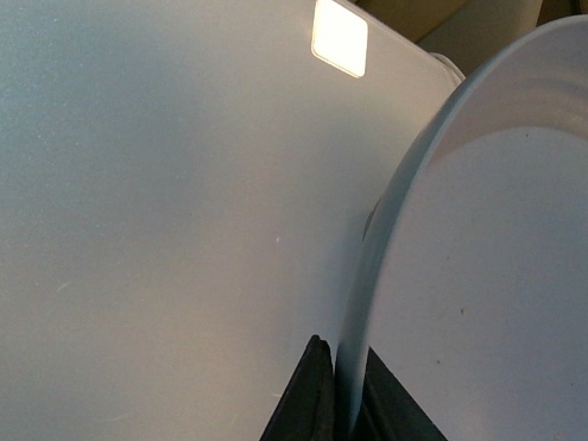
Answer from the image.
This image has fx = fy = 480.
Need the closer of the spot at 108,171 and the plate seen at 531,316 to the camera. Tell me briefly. The closer one is the plate seen at 531,316.
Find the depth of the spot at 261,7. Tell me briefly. Estimated at 21.1 inches.
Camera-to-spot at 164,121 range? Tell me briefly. Around 16.9 inches.
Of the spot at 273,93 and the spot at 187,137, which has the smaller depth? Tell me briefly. I'd say the spot at 187,137.
